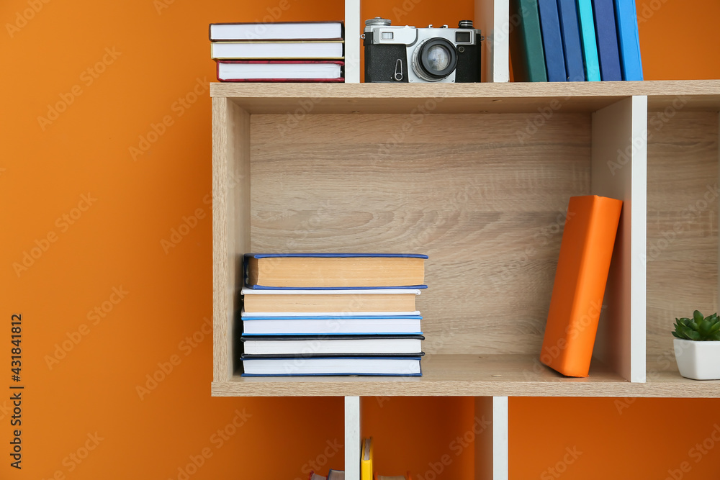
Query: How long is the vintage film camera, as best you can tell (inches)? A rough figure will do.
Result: 6
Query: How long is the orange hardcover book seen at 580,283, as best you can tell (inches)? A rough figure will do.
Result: 9
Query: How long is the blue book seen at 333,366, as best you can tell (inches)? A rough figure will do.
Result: 8
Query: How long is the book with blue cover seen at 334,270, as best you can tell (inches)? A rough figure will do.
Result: 9
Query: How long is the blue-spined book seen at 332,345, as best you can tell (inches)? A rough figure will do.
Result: 9
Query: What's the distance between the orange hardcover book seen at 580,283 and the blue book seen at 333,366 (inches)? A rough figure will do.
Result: 12
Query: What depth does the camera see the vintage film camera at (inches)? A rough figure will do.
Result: 38
